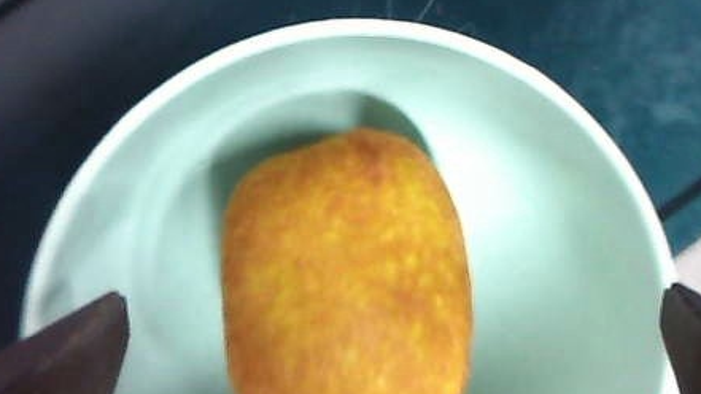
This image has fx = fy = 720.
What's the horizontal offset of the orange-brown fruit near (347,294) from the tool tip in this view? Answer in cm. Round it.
1 left
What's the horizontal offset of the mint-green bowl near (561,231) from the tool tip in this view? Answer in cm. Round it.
4 right
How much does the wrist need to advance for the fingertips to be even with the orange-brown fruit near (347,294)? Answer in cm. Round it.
2
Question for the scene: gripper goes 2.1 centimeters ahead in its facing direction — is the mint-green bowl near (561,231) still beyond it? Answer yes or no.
yes
